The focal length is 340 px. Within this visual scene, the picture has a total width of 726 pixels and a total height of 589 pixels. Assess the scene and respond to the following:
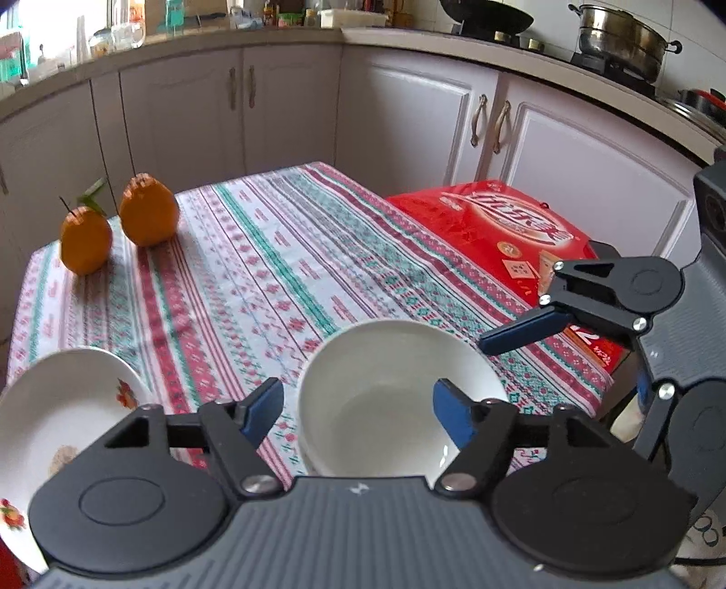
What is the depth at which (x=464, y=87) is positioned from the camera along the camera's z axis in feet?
2.29

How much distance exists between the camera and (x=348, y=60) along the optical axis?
95.0 cm

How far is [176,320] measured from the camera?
0.959 ft

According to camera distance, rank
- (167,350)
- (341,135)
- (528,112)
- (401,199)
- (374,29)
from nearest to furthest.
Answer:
(167,350) → (401,199) → (528,112) → (374,29) → (341,135)

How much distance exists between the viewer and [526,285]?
40.9 centimetres

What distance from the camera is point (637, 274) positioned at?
0.436 ft

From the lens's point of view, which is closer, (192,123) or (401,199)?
(401,199)

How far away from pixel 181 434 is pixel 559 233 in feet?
2.08

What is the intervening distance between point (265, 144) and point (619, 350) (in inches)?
44.33

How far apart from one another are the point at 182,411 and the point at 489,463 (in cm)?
23.9

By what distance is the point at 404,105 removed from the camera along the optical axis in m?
0.88

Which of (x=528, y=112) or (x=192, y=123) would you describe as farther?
(x=192, y=123)

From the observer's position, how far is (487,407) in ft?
0.34

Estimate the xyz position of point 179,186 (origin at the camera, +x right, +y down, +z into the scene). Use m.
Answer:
(-0.579, -0.375, 0.920)

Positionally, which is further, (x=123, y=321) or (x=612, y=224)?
(x=612, y=224)

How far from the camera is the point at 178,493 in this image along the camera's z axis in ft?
0.16

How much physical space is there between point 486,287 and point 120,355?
0.39 m

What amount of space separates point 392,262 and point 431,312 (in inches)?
3.44

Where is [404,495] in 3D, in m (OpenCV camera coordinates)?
(0.008, 0.034, 0.053)

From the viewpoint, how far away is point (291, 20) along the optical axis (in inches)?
38.94

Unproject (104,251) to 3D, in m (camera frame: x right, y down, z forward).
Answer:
(-0.315, -0.065, 0.324)

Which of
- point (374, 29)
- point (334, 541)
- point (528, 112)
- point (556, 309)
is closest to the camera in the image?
point (334, 541)

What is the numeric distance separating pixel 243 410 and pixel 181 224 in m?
0.40
